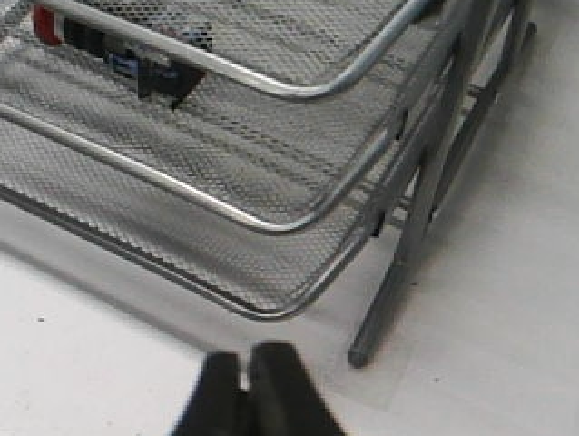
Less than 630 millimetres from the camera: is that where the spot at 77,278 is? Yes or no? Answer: yes
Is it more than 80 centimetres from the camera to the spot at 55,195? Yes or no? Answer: no
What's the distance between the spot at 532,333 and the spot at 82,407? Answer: 21.4 centimetres
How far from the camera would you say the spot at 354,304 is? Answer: 44.1 centimetres
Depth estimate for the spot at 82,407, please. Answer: 39.7 centimetres
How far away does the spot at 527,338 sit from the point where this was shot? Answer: 43.6 centimetres
